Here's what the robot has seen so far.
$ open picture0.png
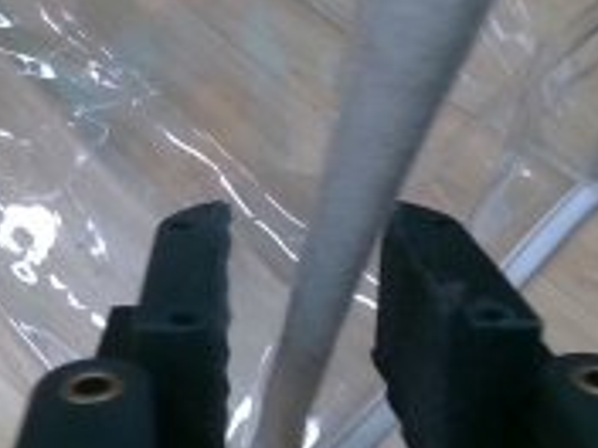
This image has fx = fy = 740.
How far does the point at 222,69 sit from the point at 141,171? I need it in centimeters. 6.6 cm
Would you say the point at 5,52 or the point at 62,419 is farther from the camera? the point at 5,52
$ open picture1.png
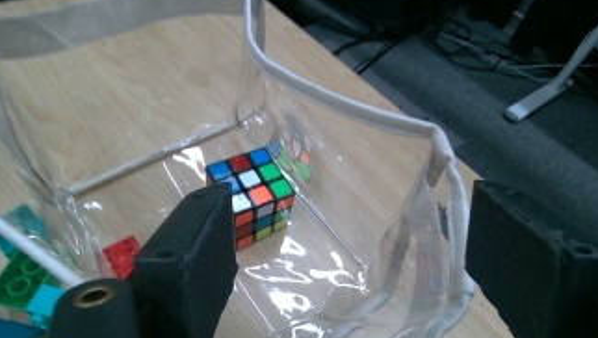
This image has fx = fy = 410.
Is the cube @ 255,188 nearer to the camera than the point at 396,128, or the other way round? the point at 396,128
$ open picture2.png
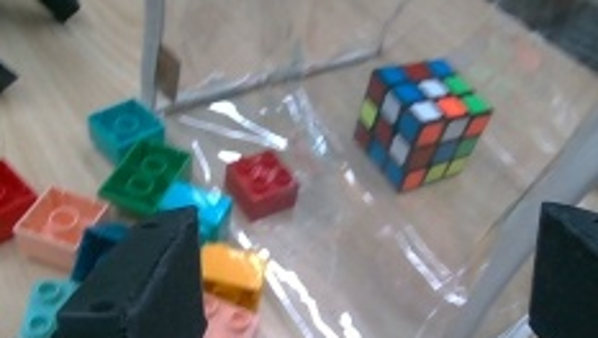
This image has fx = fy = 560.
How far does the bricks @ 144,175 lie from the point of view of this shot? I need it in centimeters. 29.9 cm
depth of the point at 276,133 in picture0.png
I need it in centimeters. 27.6 cm
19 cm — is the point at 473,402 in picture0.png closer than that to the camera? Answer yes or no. yes
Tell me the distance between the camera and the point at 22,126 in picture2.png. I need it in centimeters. 34.2 cm
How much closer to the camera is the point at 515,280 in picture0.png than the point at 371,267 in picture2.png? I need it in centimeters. 6.0 cm
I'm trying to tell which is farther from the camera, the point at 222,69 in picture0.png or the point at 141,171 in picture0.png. the point at 222,69 in picture0.png
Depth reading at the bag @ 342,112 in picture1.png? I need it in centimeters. 19.4 cm
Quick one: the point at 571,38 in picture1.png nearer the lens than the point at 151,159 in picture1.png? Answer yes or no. no
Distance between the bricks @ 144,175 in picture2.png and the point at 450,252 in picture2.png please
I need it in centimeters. 17.9 cm
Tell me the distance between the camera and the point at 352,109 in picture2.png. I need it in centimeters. 40.8 cm
